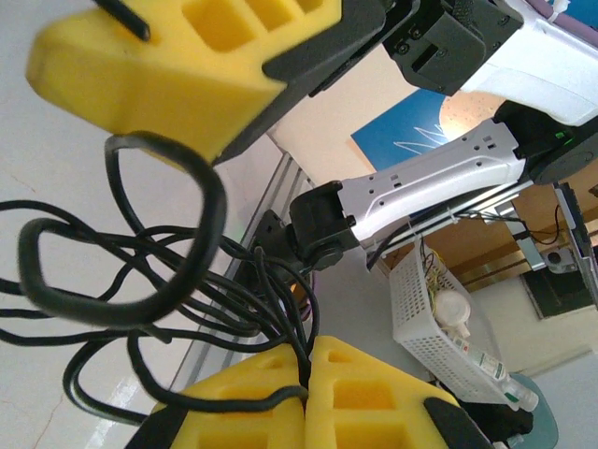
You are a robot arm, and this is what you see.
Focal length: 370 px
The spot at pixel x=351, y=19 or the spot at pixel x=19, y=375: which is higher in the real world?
The spot at pixel x=351, y=19 is higher.

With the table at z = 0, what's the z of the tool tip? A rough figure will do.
The drop is 10 inches.

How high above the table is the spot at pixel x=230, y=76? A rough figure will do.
Its height is 11 inches.

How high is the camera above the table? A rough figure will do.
The camera is at 12 inches.

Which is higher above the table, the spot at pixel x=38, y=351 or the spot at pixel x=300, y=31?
It's the spot at pixel x=300, y=31.

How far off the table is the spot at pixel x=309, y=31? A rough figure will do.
Its height is 11 inches.

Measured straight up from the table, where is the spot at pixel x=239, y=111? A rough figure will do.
Its height is 11 inches.

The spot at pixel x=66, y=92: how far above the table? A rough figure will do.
Its height is 10 inches.

